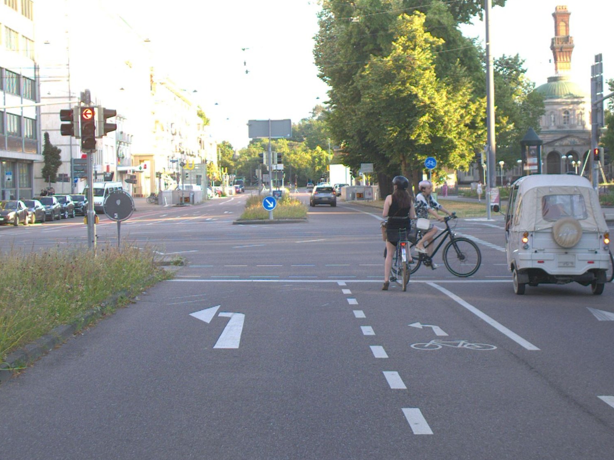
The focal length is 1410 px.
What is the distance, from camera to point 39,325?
13.0 m

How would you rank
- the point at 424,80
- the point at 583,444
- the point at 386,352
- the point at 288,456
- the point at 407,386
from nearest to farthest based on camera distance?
the point at 288,456, the point at 583,444, the point at 407,386, the point at 386,352, the point at 424,80

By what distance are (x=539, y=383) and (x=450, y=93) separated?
65709 millimetres

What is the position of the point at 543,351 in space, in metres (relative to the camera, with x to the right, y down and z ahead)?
(2.26, 1.15, 13.48)

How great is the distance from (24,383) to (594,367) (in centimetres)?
488

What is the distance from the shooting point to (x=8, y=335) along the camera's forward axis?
11454 mm

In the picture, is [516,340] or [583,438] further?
[516,340]

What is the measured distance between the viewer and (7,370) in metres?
10.8

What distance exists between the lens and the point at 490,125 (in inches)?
3154

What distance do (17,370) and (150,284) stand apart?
28.1 ft

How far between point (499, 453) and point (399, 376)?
3343mm

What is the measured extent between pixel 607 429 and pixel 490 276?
15.9 metres

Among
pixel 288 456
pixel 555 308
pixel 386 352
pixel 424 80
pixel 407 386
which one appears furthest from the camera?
pixel 424 80

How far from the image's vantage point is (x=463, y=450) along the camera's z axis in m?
8.31

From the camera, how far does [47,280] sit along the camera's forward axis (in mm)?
18354

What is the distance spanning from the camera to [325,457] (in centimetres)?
806

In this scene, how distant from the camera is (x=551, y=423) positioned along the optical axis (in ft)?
30.5

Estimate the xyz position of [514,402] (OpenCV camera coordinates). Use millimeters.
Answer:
(1501, 1238, 10199)

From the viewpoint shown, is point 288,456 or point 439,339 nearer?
point 288,456

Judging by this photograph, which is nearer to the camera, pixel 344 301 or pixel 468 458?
pixel 468 458

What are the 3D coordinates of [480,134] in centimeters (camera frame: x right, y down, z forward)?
(972, -534, 7908)

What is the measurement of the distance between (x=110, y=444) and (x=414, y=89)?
71341 mm

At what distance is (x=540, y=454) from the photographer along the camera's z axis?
8.16 metres
